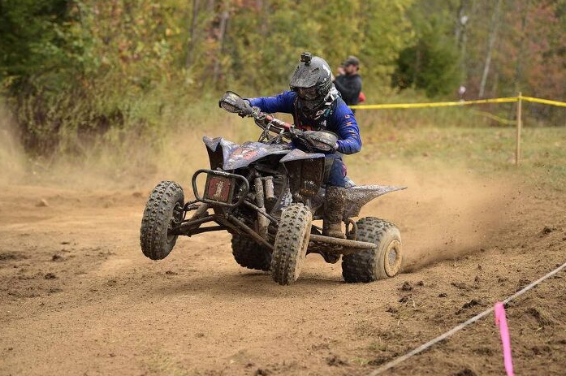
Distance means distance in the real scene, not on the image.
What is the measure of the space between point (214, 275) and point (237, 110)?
281cm

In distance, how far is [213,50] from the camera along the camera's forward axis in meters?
54.0

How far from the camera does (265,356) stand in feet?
38.8

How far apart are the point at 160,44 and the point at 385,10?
27488 millimetres

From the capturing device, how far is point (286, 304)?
50.1 ft

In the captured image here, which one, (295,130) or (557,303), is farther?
(295,130)

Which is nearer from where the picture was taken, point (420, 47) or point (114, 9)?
point (114, 9)

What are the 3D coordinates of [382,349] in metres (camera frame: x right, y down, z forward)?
(0.71, 1.15, 12.10)

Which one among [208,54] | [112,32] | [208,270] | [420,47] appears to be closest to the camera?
[208,270]

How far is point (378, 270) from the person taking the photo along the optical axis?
17.6 m

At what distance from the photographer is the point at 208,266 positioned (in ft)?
67.1

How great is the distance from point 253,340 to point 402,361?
1.68 m

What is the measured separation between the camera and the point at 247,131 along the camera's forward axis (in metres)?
38.0

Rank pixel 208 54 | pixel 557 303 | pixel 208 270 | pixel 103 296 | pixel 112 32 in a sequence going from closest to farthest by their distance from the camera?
1. pixel 557 303
2. pixel 103 296
3. pixel 208 270
4. pixel 112 32
5. pixel 208 54

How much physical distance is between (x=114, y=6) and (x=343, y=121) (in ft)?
72.6

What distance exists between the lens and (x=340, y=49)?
60777mm

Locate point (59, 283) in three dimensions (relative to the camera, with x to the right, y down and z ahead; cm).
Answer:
(-232, 100, 1769)

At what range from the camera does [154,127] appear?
35595 millimetres

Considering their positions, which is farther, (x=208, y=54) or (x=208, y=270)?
(x=208, y=54)

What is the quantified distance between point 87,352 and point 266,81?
41667mm

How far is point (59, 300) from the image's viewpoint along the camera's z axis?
52.6 ft

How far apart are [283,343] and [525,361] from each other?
78.3 inches

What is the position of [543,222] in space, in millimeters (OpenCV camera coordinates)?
(3399, 455, 22185)
